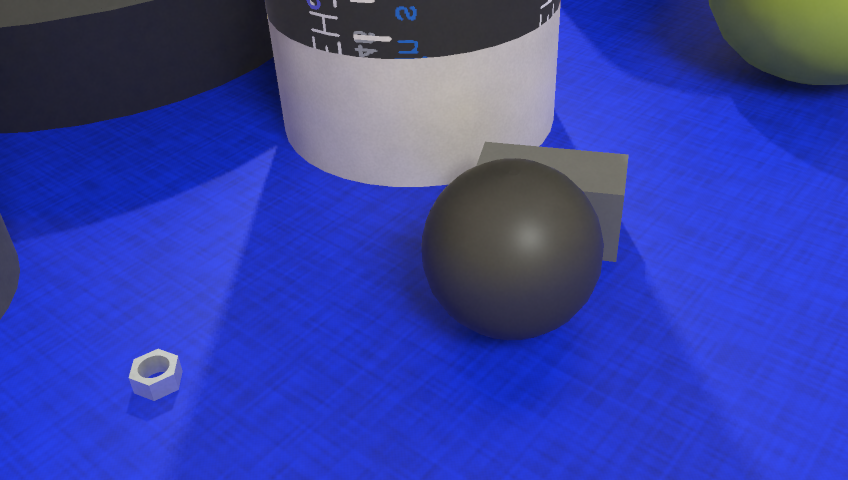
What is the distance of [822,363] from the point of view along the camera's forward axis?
0.183 meters

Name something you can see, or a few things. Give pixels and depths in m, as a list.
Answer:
- nut (152,367): 0.187 m

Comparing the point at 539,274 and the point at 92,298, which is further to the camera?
the point at 92,298

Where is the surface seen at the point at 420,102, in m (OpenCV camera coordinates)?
(-0.001, -0.037, 0.227)

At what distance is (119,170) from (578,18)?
18.5 centimetres

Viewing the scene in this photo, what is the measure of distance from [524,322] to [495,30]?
0.086m

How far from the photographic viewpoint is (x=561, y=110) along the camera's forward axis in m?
0.276

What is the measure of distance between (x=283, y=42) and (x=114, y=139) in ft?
0.242

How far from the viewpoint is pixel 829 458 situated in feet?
0.534

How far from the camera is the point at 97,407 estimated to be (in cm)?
18.1

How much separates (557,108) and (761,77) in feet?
0.242

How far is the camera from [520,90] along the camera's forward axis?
0.781ft

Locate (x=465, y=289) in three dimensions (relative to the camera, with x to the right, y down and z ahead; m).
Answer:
(0.008, 0.010, 0.172)

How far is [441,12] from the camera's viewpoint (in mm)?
213

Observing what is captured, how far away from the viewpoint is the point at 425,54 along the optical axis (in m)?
0.219

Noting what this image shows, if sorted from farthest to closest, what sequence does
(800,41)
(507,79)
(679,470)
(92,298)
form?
(800,41) → (507,79) → (92,298) → (679,470)

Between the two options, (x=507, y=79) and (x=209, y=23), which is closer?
(x=507, y=79)

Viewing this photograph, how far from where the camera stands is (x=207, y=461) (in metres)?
0.168
